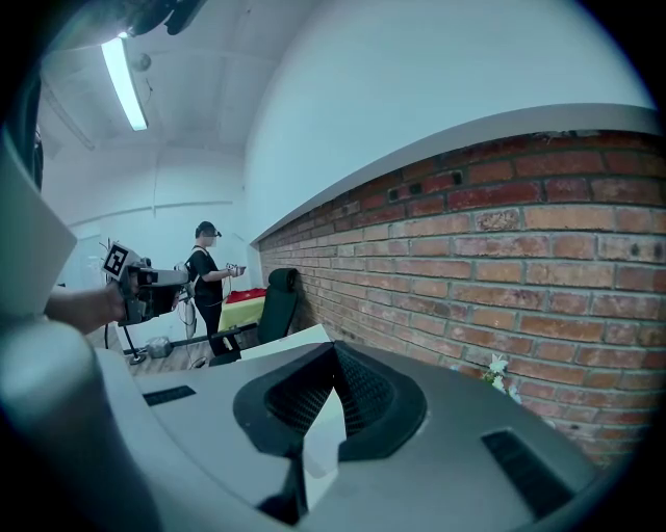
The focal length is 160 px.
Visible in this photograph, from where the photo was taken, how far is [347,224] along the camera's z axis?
67.2 centimetres

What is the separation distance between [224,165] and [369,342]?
318.4 cm

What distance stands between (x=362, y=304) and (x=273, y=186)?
3.217 ft

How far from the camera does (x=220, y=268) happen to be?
210.7cm

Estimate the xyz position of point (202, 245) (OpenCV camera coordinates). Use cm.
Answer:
(-143.2, -22.3, 142.7)

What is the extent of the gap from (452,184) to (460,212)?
0.08 metres

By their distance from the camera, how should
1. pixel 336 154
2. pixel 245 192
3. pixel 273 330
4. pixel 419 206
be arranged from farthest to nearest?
1. pixel 245 192
2. pixel 273 330
3. pixel 336 154
4. pixel 419 206

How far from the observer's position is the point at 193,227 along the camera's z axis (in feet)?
6.07

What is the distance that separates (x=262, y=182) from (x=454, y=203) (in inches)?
56.78

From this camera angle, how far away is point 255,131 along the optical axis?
1.51 meters

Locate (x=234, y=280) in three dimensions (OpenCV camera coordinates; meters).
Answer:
(-1.544, 0.220, 2.230)

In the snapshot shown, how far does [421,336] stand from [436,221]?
13.93 inches

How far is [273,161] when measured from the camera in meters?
0.97

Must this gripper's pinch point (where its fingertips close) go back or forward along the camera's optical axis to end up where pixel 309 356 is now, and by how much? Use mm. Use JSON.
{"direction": "back", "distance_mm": 22}

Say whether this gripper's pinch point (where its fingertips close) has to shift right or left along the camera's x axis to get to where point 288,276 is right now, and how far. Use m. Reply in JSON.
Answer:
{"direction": "left", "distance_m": 0.310}

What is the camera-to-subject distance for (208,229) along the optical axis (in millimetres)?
1447

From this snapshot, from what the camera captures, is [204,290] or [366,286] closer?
[366,286]

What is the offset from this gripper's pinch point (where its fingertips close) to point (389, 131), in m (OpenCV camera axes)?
(0.140, -0.371, 0.185)

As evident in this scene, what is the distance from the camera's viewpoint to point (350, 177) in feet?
1.45

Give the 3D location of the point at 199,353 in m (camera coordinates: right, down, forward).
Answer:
(-1.873, 1.232, 1.631)

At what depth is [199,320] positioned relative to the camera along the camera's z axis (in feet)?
6.37

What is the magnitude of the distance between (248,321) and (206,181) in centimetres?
229.1

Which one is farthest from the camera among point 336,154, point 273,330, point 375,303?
point 273,330

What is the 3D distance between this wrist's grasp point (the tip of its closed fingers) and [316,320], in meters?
0.97

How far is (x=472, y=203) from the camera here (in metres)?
0.29

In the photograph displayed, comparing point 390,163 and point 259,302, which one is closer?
point 390,163

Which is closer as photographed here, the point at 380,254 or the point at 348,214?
the point at 380,254
